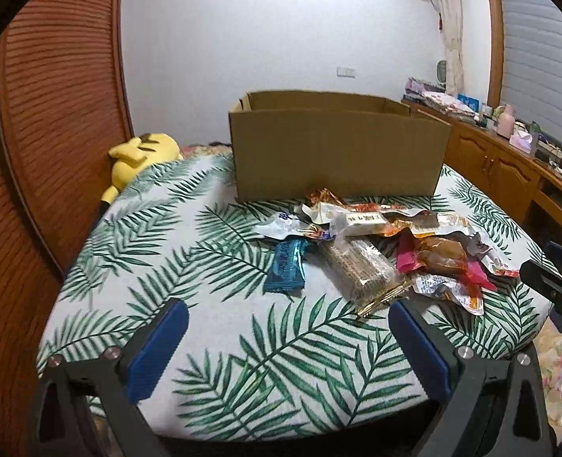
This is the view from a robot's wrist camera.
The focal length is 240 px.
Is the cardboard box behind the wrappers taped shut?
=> No, its top is open.
Which of these is closer to the viewer: pixel (425, 291) or the open cardboard box at (338, 158)?
=> pixel (425, 291)
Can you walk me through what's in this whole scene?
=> A table covered with a white cloth printed with green palm leaves holds a loose pile of snack-like packets and wrappers, with an open brown cardboard box behind them. A yellow plush-looking object sits near the back left, and a wooden cabinet with a cluttered top stands at the right. Black gripper fingers with blue pads reach in from the bottom corners.
Hey, which is nearer the camera, the palm-leaf cloth at (220, 347) or the blue packet at (286, 266)?
=> palm-leaf cloth
In terms of distance from the camera, by what margin does the yellow plush toy at (141, 153) exceed pixel (85, 254) in millimetres? Leave out the unit.
=> 569
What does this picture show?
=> It shows a two-fingered robotic gripper facing a table with a leafy cloth, scattered packets and a cardboard box.
